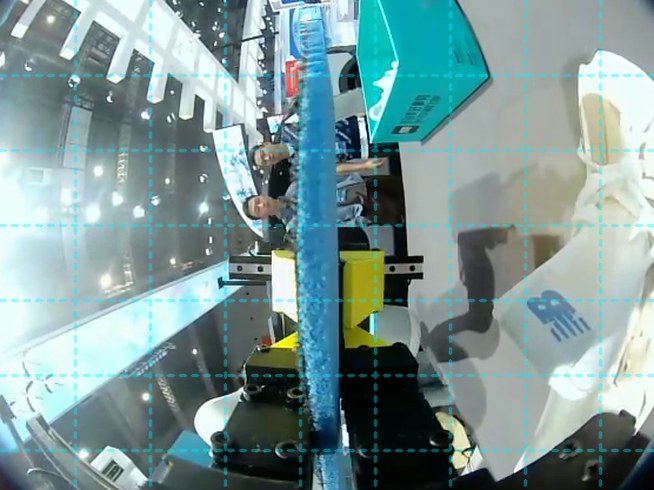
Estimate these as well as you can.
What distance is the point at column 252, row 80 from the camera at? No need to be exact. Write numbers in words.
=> Six hundred thirty-seven centimetres.
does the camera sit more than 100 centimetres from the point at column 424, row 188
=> No.
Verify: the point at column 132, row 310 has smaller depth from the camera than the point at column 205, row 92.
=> Yes.
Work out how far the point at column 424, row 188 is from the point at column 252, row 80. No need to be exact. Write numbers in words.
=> Eight hundred seven centimetres.
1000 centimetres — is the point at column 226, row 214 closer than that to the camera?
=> Yes.
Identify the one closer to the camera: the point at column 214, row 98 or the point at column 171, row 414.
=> The point at column 171, row 414.
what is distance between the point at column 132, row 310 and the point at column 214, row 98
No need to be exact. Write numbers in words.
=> Six hundred five centimetres.
